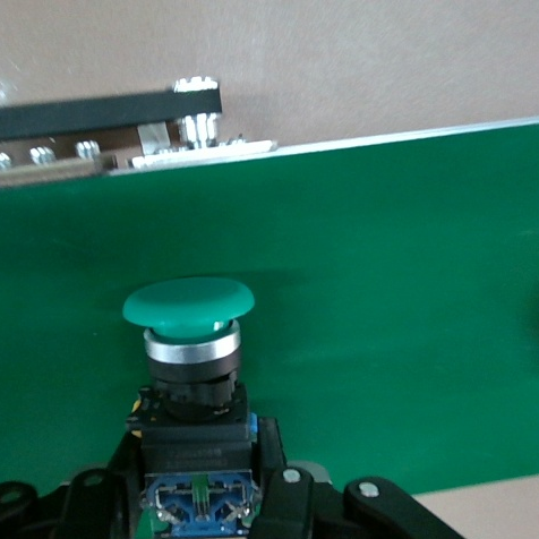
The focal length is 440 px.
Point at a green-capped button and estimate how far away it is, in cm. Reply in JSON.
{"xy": [181, 308], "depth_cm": 13.1}
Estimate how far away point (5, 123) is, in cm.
14.1
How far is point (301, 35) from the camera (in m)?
0.193
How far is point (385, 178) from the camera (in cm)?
14.4
